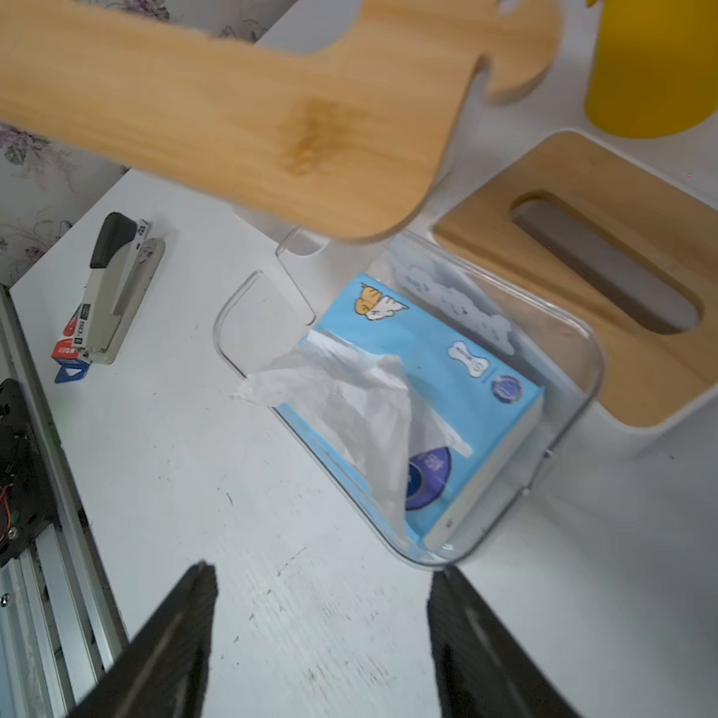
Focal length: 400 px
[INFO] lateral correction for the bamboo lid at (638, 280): right
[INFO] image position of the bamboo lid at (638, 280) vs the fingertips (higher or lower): higher
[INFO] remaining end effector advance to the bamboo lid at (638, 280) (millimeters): 158
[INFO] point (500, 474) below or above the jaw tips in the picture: above
